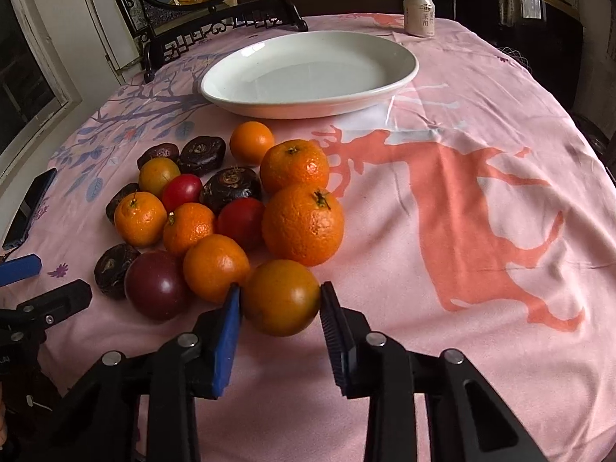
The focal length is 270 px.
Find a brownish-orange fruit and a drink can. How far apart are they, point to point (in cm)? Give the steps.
Brownish-orange fruit: pixel (280, 303), depth ≈ 10.3 cm
Drink can: pixel (419, 14), depth ≈ 33.6 cm
Gap in the image plane ≈ 50.1 cm
Depth gap = 33.6 − 10.3 = 23.3 cm
Straight-line distance = √(gap in the image plane² + depth gap²) = √(50.1² + 23.3²) = 55.3 cm
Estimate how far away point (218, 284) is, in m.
0.127
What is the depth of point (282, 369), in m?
0.112
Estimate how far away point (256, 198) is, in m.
0.176
